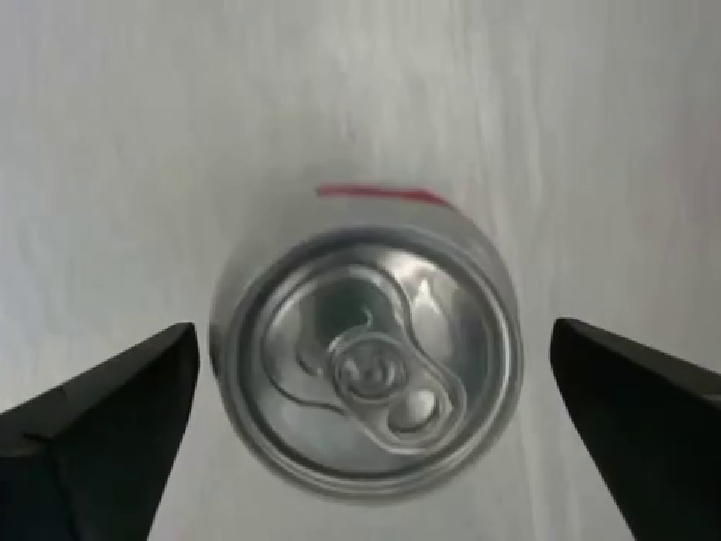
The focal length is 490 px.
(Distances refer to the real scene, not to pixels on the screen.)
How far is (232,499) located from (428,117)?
200mm

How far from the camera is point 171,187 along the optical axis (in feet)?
0.662

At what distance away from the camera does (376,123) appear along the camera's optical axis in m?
0.202

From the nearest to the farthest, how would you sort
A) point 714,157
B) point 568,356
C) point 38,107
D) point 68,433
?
point 68,433 → point 568,356 → point 38,107 → point 714,157

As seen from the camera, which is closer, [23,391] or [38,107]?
[38,107]

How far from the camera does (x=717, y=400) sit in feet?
0.246

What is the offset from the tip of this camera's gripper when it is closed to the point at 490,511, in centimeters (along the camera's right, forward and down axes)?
(6.1, 13.6, 10.0)

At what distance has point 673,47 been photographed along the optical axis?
20.3 cm

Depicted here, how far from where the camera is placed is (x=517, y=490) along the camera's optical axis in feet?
0.801

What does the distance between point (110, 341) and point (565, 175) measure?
21.2 centimetres

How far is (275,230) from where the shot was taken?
0.208m

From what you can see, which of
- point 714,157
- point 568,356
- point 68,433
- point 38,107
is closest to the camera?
point 68,433

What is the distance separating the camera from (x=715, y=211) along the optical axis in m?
0.219

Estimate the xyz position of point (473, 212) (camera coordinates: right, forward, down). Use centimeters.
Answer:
(4.8, 21.2, -2.5)

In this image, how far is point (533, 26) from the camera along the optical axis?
0.649 feet

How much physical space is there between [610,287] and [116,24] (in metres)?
0.234

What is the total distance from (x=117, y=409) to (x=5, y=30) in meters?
0.193

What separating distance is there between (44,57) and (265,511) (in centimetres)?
22.5

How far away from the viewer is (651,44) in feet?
0.663

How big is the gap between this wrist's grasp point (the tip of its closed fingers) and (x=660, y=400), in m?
0.053

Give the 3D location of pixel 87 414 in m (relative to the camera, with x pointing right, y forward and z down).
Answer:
(-0.037, 0.064, 0.020)

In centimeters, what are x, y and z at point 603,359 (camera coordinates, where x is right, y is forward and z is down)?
(4.4, 9.3, 1.6)

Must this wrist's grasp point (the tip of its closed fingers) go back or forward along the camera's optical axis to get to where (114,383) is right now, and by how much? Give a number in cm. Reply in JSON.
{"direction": "back", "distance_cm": 3.7}

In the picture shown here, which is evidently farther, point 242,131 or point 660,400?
point 242,131

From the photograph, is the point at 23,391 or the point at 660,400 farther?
the point at 23,391

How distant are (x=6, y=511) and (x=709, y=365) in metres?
0.272

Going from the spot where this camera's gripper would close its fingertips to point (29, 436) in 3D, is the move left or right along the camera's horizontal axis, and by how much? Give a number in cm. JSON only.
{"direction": "left", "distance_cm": 4.4}
